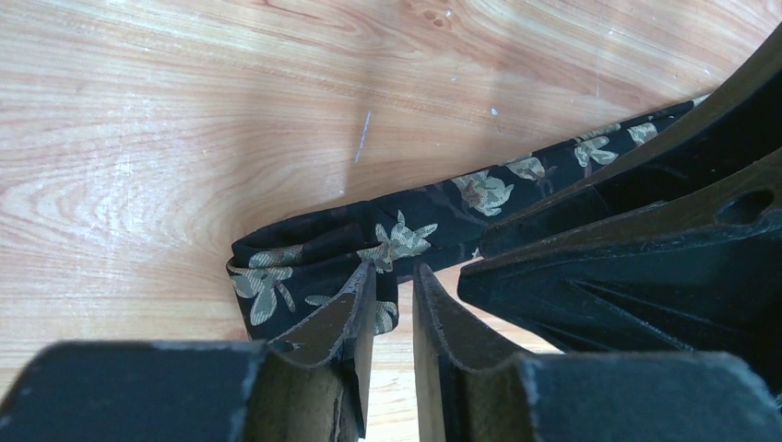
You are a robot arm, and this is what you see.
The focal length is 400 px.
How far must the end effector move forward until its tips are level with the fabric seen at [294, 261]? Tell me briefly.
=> Looks like 0.7 cm.
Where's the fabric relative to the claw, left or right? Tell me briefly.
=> Left.
